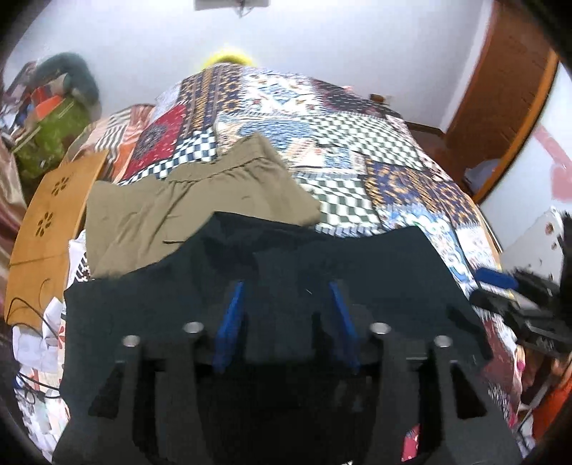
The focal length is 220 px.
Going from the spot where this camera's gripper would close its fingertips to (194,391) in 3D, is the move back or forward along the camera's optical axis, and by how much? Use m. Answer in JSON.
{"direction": "back", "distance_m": 0.083}

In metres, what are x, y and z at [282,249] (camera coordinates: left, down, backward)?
(0.005, 0.016, -0.199)

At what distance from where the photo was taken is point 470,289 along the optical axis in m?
0.242

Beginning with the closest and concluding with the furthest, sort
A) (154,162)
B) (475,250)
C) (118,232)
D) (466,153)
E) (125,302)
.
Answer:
(125,302), (118,232), (475,250), (154,162), (466,153)

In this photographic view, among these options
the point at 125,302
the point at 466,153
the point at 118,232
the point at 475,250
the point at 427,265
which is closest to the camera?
the point at 125,302

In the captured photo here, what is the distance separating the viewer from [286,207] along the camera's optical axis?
250mm

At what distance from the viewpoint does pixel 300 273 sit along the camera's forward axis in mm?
189

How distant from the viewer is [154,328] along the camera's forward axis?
165 mm

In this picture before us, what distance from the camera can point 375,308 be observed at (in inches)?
6.89

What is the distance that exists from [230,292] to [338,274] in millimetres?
114

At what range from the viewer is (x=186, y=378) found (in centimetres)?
5.2

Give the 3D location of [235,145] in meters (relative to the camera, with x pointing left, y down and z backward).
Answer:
(0.081, -0.132, -0.316)

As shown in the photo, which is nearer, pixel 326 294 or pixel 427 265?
pixel 326 294

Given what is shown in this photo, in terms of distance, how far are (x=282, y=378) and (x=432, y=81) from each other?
223.2 centimetres

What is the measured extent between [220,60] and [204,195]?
1229 mm

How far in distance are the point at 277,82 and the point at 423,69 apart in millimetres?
1616

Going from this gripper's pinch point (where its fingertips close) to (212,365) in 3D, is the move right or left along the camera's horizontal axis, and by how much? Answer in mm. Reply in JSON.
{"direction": "left", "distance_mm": 25}

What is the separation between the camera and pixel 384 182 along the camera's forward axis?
339 millimetres

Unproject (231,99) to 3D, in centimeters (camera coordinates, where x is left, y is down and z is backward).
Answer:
(13.4, -31.5, -44.8)

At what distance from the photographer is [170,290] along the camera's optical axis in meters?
0.182

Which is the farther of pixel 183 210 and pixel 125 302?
pixel 183 210

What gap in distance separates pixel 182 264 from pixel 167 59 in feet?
4.509

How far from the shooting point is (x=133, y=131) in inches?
22.90

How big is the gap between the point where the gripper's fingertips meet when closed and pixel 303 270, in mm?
62

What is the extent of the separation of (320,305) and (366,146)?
343mm

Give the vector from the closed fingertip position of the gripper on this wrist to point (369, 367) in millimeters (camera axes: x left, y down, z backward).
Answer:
(-30, 15, 66)

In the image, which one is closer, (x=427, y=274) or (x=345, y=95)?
(x=427, y=274)
